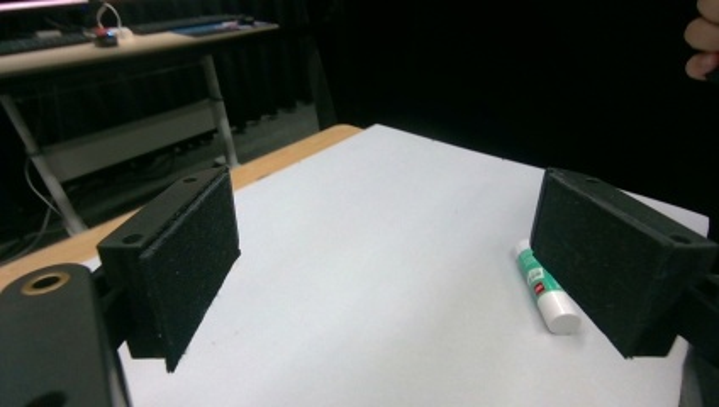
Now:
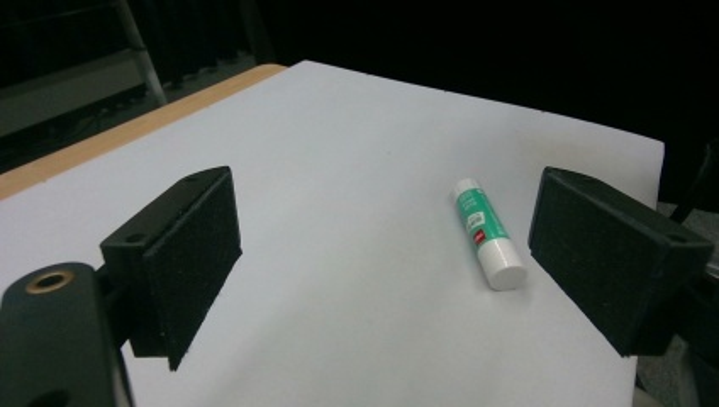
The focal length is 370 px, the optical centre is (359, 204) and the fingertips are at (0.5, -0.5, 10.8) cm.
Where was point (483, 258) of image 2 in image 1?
[542, 306]
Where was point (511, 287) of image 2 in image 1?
[567, 332]
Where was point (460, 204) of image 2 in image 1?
[521, 260]
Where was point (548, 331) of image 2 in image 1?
[599, 370]
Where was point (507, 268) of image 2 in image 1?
[563, 315]
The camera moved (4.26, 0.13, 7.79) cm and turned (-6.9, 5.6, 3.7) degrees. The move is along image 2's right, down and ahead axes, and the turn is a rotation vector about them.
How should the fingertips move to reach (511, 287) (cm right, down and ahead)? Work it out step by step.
Match in image 1: (567, 332)
Lens distortion: small
With the camera's turn undone = (567, 332) rotated by (6.9, -5.6, -3.7) degrees = (522, 268)
Parallax in y = 268 − 287 = -19 px
Pixels from centre = 268 − 204 = 64 px
Depth = (focal length × move down − pixels from centre × move ahead) ÷ parallax = (370 × 0.13 − 64 × 7.79) ÷ (-19) = (48.1 − 498.56) ÷ (-19) = -450.46 ÷ (-19) = 23.7 cm
Right of the camera = (x − centre x) × depth ÷ focal length = (511 − 359) × 23.7 ÷ 370 = 9.7 cm
Down from the camera = (y − centre y) × depth ÷ focal length = (287 − 204) × 23.7 ÷ 370 = 5.3 cm
From the fingertips = (right, down, depth) − fingertips = (9.7, 5.3, 23.7) − (0.5, -0.5, 10.8) = (9.2, 5.8, 12.9) cm
Between the fingers? no
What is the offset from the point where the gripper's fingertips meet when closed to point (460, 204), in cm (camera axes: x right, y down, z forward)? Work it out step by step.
Match in image 1: (521, 260)
Lens distortion: small, but the point shifts too little to triangulate reliably
Depth ≈ 29.3 cm
Right of the camera = (x − centre x) × depth ÷ focal length = (460 − 359) × 29.3 ÷ 370 = 8.0 cm
Down from the camera = (y − centre y) × depth ÷ focal length = (204 − 204) × 29.3 ÷ 370 = 0.0 cm
From the fingertips = (right, down, depth) − fingertips = (8.0, 0.0, 29.3) − (0.5, -0.5, 10.8) = (7.5, 0.5, 18.5) cm
Between the fingers? no
